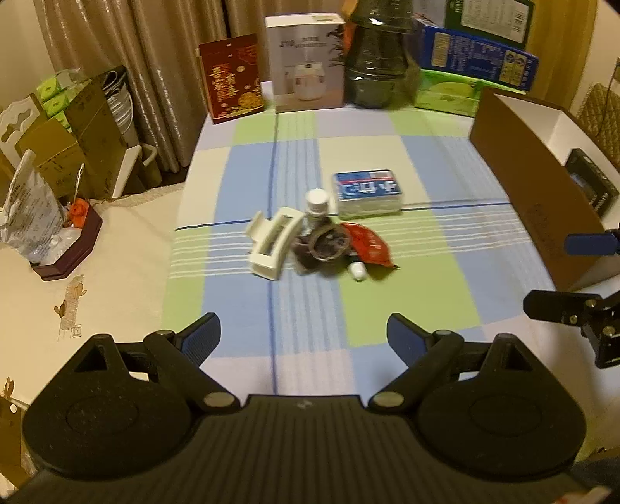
**Question:** From the viewpoint of this shot, is the blue tissue pack at <368, 193> under 80 centimetres away?
**Answer:** Yes

**Question:** Tell me how far into the scene the brown box at <535, 202> sits, measured from the camera. Roughly is fine. Don't use digits.
**Answer:** Thirty-one centimetres

**Question:** Order the white hair clip at <273, 242> and the point at <276, 443> by distance to the camera: which is closest?
**Answer:** The point at <276, 443>

**Question:** How long would a straight line from the red packet at <368, 244> to the white hair clip at <273, 242> be? Roughly is fine. Don't use digits.
**Answer:** Ten centimetres

**Question:** What's the distance to the small white capsule at <357, 270> from the camera position? Roughly is fine. Don't use digits.
**Answer:** Thirty centimetres

**Question:** Need depth of the white-capped bottle at <317, 206> from the camera. Roughly is fine. Don't use digits.
**Answer:** Thirty-two centimetres

**Question:** Depth of the red packet at <368, 244> from the viewer? Roughly is fine. Don't use digits.
**Answer:** Twenty-nine centimetres

